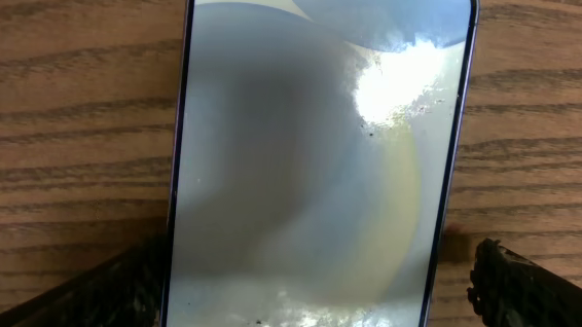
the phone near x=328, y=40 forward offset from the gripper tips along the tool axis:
25 millimetres
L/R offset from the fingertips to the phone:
2 millimetres to the right
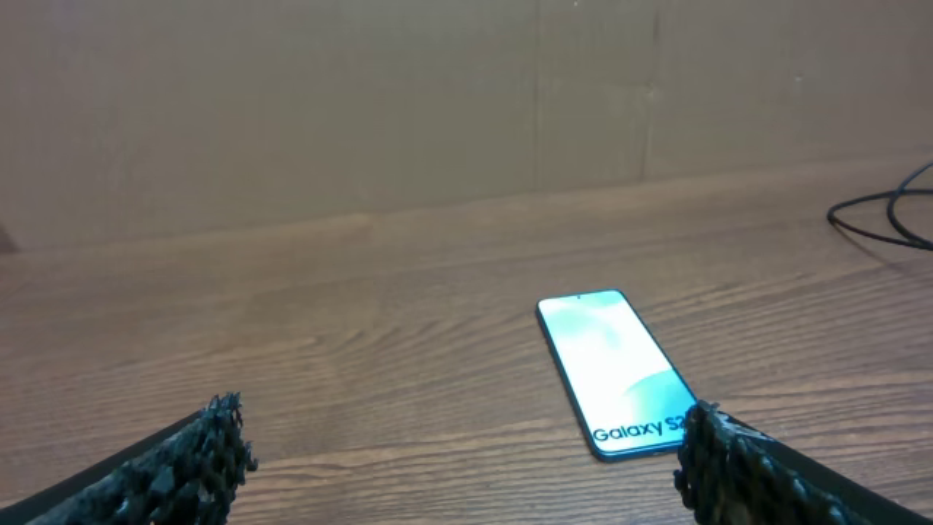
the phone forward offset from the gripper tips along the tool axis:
164 millimetres
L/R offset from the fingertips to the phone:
107 millimetres to the right
